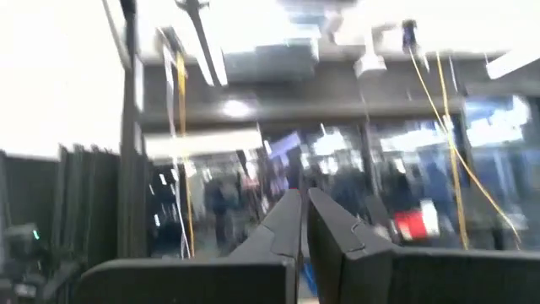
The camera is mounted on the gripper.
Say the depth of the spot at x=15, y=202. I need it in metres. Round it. 2.13m
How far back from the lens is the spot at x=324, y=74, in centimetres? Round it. 367cm
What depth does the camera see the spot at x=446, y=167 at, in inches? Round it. 144in
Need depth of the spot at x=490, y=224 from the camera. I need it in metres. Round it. 2.81m
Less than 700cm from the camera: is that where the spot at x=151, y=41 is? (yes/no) Yes
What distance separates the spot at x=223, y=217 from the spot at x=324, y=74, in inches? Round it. 90in
